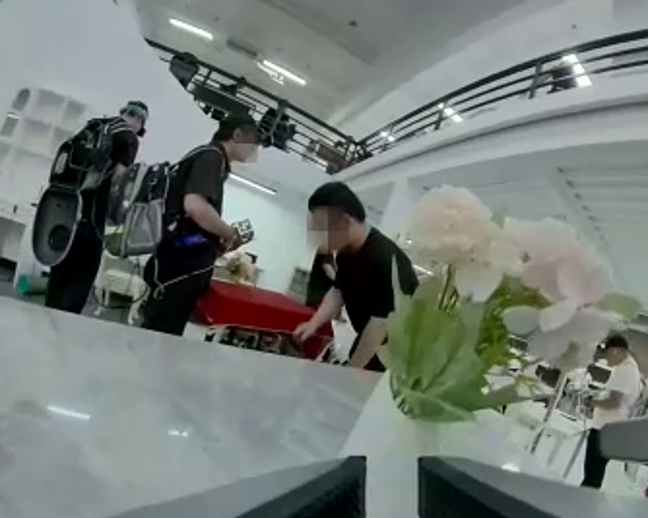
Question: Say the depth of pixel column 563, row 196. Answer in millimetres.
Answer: 2171 mm from the camera.

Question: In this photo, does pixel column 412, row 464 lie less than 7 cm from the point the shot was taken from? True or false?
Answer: false

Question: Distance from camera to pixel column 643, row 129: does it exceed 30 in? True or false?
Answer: true

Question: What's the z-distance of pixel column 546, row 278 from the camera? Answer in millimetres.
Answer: Somewhere near 103 mm.

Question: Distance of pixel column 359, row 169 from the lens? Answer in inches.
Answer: Roughly 170.5 in from the viewpoint.

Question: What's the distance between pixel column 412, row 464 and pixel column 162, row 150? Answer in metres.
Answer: Estimated: 3.715 m.

